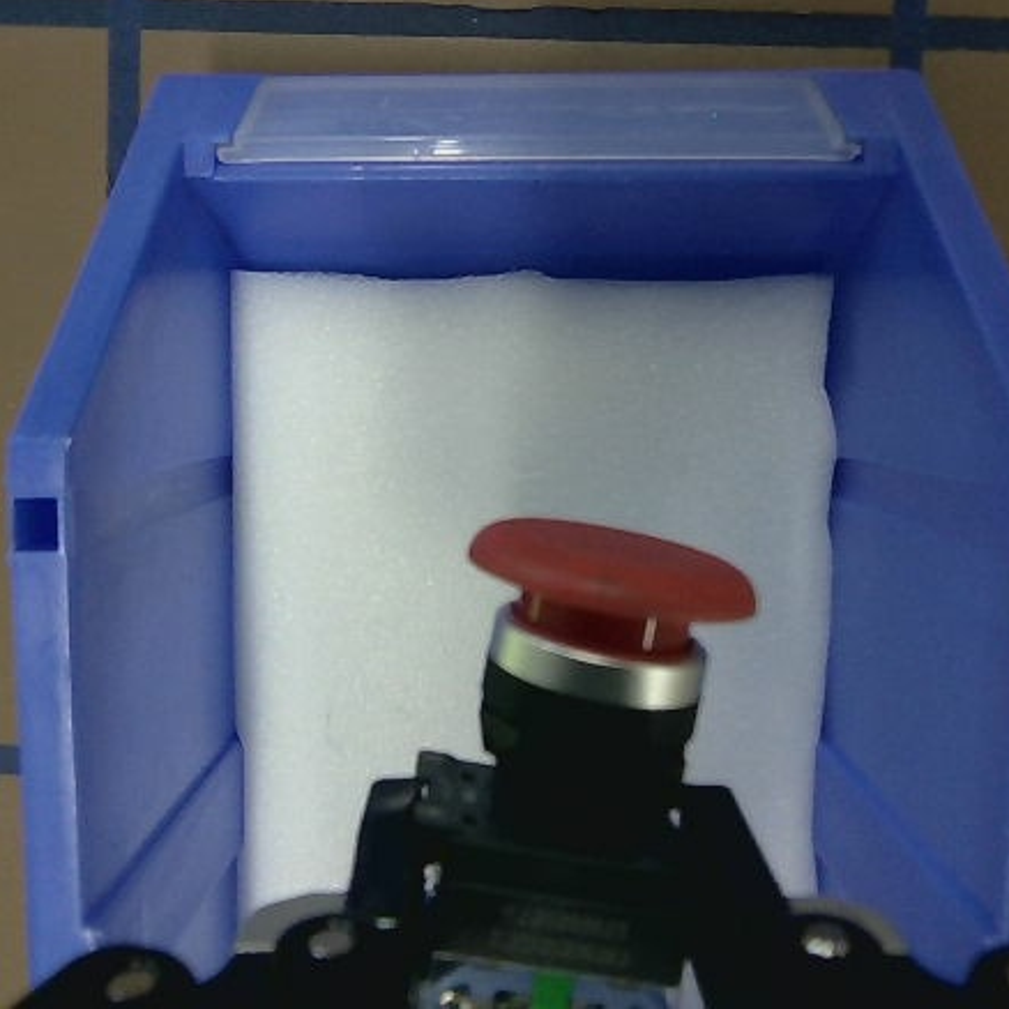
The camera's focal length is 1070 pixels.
Question: Cropping steadily from the right border, which object starts losing pixels first: the red-capped button near [623, 593] or the white foam near [413, 411]?
Answer: the red-capped button

Question: If a zoomed-in crop is centered on the red-capped button near [623, 593] and I want it on the white foam near [413, 411] instead, which way do I slide the crop, left or right?
Answer: left

Question: When rendering a z-buffer whose values increase with distance from the camera, which has the larger value, the white foam near [413, 411] or the red-capped button near [623, 593]?
Answer: the white foam

Question: Would `dist(the red-capped button near [623, 593]) > dist(the white foam near [413, 411])` evaluate to true, with dist measured from the camera?
Answer: no

